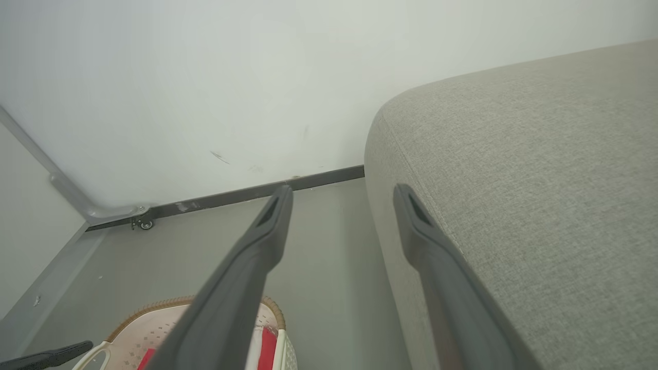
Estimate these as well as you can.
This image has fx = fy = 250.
Please determine how far apart the seat at column 539, row 180 and the white wall at column 206, row 77 are. Tell me briefly.
Answer:
Around 679 mm, point to point.
whats closer to the camera the seat at column 539, row 180 or the white wall at column 206, row 77
Tell me briefly.
Answer:
The seat is closest.
Distance of the spot at pixel column 293, row 135 from the lens? Tell me briefly.
Answer:
735 mm, roughly.
depth of the spot at pixel column 569, row 188
Tell me briefly.
Answer:
Roughly 177 mm.
